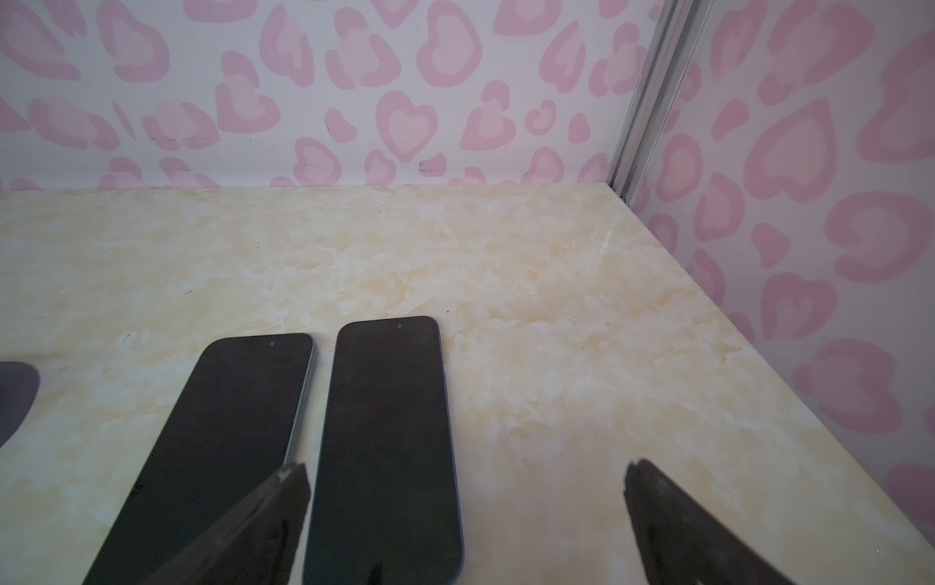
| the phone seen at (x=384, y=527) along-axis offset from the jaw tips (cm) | 3.1 |
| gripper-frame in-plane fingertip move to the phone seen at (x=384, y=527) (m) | 0.037 left and 0.075 down |
